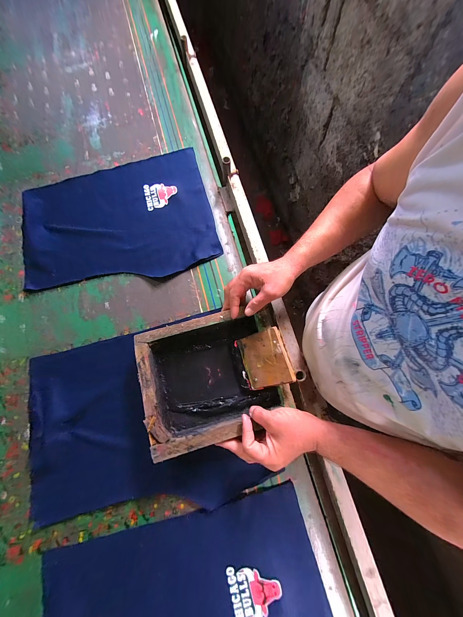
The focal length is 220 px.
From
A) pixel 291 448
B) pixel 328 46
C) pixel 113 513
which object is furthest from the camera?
pixel 328 46

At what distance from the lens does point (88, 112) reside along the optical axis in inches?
25.54

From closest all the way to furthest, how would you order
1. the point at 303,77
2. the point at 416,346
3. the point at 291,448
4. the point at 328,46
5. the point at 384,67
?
the point at 416,346, the point at 291,448, the point at 384,67, the point at 328,46, the point at 303,77

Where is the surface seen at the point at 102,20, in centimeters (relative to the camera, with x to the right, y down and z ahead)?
(-45.5, -101.7, 75.9)

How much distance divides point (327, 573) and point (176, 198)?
0.83 m

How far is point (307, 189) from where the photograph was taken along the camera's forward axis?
3.619ft

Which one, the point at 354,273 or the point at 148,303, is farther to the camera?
the point at 148,303

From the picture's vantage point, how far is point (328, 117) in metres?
0.82

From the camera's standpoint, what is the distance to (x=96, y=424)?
435 mm

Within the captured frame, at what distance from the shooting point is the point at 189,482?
16.14 inches

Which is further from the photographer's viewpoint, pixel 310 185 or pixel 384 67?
pixel 310 185

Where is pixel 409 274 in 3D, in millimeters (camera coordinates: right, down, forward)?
(196, -37, 237)

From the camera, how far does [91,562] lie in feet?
1.27

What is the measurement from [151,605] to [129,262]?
2.123ft

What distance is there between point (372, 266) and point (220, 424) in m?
0.35

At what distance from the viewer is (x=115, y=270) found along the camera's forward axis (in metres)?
0.52

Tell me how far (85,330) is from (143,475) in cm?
32.8

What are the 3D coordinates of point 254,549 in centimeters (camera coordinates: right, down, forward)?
(4.1, 43.6, 39.0)

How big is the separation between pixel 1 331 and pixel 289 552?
0.75m

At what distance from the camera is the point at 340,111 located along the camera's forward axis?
748mm

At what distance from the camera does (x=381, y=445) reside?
32.7 cm

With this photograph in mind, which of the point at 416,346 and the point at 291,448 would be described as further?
the point at 291,448

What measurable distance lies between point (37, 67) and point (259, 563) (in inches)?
57.56
